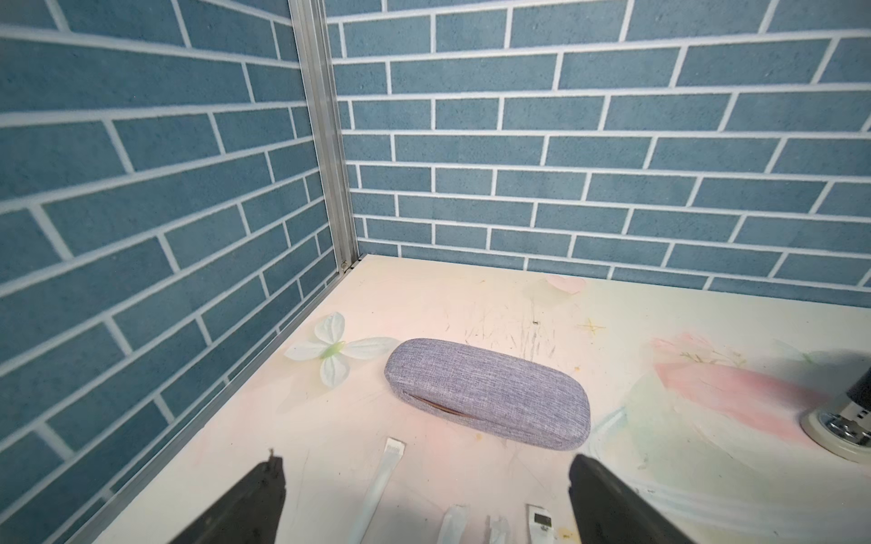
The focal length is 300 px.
**Question:** For the grey pouch located at (491, 391), what's the left/right correction for the gripper?
**Answer:** 0.049 m to the right.

